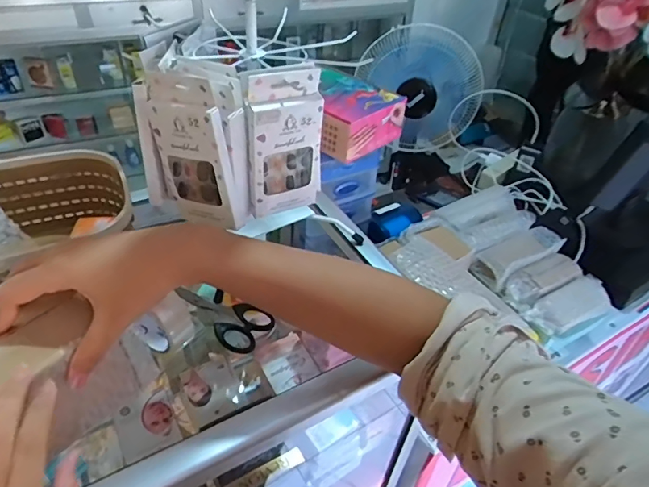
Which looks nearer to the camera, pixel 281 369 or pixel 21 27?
pixel 281 369

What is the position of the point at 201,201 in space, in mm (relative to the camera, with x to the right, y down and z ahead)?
(-117, -40, 439)

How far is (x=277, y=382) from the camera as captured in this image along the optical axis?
64.0cm

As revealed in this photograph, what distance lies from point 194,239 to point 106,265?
0.061 metres

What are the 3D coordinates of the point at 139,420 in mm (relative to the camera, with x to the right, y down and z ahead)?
(-239, 229, 600)

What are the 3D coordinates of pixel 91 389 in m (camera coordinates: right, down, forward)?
(-0.182, 0.113, 0.361)

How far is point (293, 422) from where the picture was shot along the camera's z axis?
41.6cm

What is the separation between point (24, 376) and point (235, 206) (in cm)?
21.1

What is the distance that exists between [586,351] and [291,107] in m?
0.695

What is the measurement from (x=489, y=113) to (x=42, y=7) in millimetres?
2211

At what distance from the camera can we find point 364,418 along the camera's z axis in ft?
1.972

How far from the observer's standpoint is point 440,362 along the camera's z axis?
1.173 feet

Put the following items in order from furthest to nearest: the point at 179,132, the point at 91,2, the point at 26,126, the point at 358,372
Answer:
the point at 26,126 > the point at 91,2 > the point at 358,372 > the point at 179,132

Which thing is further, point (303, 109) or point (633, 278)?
point (633, 278)

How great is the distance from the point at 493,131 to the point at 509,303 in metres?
2.128

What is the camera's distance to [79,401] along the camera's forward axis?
13.92 inches

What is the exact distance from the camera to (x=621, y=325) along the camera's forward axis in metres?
0.828

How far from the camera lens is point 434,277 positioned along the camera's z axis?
63.3 centimetres

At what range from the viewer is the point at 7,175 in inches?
19.48

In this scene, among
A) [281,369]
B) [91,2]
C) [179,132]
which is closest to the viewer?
[179,132]

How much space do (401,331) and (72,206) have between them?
0.415m

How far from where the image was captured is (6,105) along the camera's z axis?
1591mm

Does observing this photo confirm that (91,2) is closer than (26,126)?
Yes
